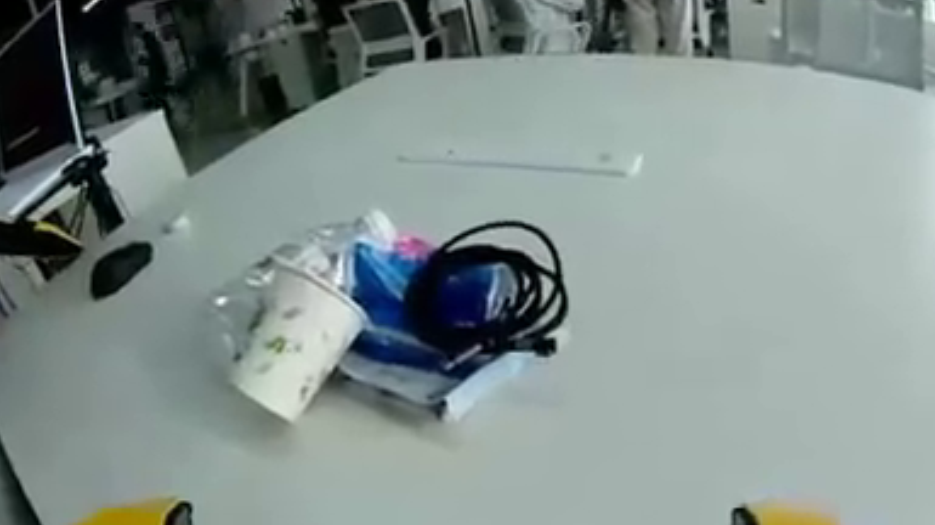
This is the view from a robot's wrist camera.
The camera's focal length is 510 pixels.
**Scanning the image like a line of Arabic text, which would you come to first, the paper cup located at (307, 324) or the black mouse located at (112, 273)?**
the paper cup

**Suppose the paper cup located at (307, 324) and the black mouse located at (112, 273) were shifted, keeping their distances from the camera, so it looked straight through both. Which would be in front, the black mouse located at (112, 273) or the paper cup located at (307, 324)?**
the paper cup

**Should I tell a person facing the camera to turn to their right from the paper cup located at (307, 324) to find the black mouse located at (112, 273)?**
yes

